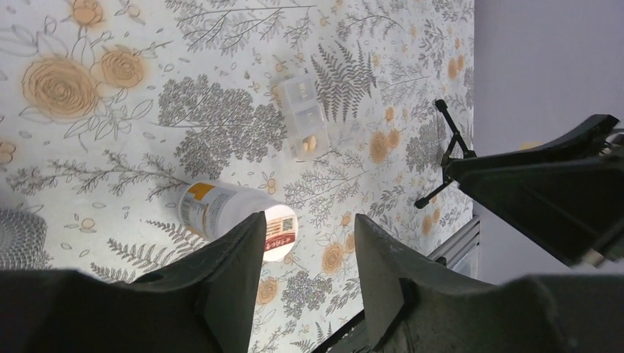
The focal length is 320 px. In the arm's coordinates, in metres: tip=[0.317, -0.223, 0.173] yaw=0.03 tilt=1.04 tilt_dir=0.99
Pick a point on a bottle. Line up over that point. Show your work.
Bottle: pixel (221, 209)
Going straight down, the gripper lands at: (198, 194)
Error right in the picture ≈ 0.003 m
Error up in the picture ≈ -0.008 m
Picture right, in the arm's axes = (cos(yaw), sin(yaw)) = (cos(0.03), sin(0.03)) = (1.000, 0.030)
Picture up, in the arm's axes = (-sin(yaw), cos(yaw)) = (-0.030, 1.000)
Move = error right × picture right + error up × picture up = 0.003 × (1.000, 0.030) + (-0.008) × (-0.030, 1.000) = (0.003, -0.008) m
New position = tip + move = (0.317, -0.223) + (0.003, -0.008) = (0.320, -0.231) m
Distance to move = √(0.003² + (-0.008)²) = 0.009 m
Already lined up (within 0.02 m)? 0.009 < 0.02, so yes
